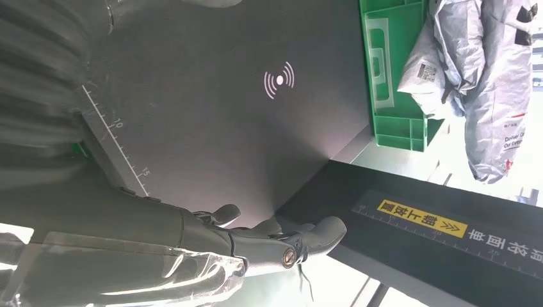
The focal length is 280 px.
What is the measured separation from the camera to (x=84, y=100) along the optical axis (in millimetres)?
160

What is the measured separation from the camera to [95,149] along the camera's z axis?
0.565 ft

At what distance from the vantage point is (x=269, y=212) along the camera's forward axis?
0.312 metres
